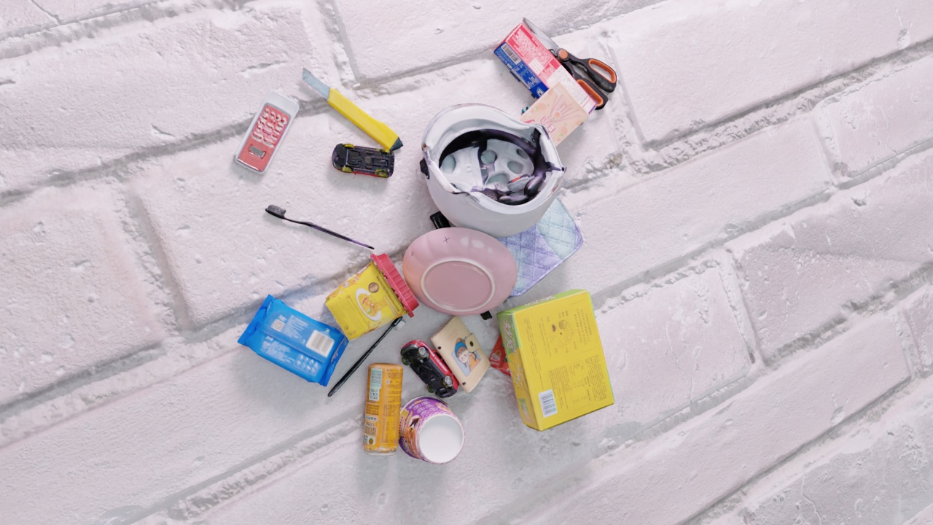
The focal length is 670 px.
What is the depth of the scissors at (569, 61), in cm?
127.7
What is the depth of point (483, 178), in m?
1.050
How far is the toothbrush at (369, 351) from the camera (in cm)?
112.1
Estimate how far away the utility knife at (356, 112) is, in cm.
112.5
